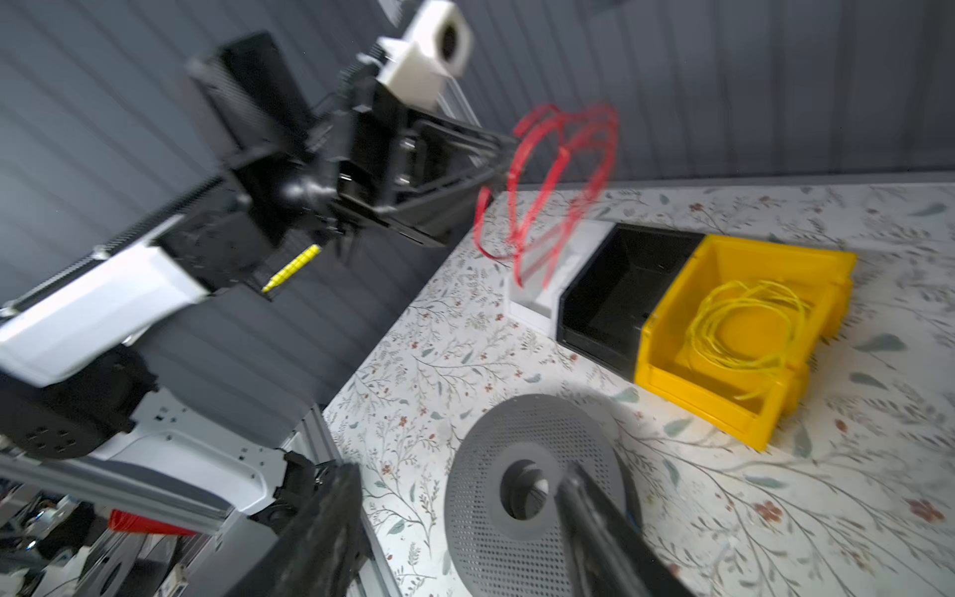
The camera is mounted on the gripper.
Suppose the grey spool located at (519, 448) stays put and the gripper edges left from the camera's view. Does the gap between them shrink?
No.

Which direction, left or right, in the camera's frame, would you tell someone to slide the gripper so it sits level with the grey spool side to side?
Right.

